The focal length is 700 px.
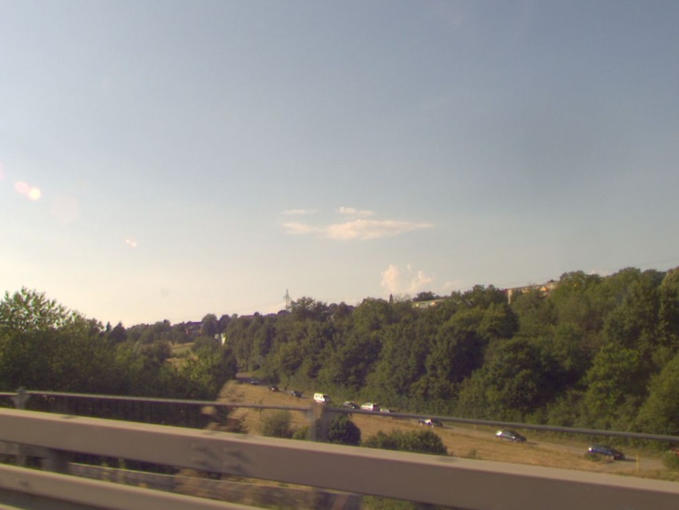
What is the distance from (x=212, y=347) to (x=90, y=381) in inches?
348

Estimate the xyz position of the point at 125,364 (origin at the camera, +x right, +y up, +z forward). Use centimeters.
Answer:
(-1371, -672, 4320)

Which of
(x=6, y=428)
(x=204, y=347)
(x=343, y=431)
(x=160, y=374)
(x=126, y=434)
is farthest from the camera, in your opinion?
(x=343, y=431)

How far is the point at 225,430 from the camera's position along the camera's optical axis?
41.4 meters

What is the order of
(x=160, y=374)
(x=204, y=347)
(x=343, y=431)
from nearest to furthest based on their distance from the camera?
(x=160, y=374) → (x=204, y=347) → (x=343, y=431)

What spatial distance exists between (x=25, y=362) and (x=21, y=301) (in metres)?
6.07

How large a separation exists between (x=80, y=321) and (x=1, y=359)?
10.7 metres

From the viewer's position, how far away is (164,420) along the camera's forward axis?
41.3 metres

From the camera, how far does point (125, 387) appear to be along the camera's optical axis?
42189mm

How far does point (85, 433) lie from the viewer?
3733cm

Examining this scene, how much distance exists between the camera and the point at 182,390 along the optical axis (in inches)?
1721

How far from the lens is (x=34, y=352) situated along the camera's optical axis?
127ft

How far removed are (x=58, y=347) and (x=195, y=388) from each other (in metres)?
9.07

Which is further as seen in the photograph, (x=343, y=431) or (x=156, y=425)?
(x=343, y=431)

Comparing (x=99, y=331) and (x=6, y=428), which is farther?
(x=99, y=331)

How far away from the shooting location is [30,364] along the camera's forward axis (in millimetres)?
38058

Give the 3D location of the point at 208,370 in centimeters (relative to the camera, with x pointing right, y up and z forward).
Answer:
(-854, -717, 4442)

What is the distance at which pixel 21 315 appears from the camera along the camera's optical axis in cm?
4332

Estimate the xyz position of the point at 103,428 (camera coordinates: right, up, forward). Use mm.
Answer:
(-13757, -9694, 38980)

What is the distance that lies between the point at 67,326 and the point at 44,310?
192cm

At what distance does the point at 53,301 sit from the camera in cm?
4490

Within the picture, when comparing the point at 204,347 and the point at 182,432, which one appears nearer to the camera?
the point at 182,432

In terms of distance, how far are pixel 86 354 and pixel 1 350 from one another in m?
8.42
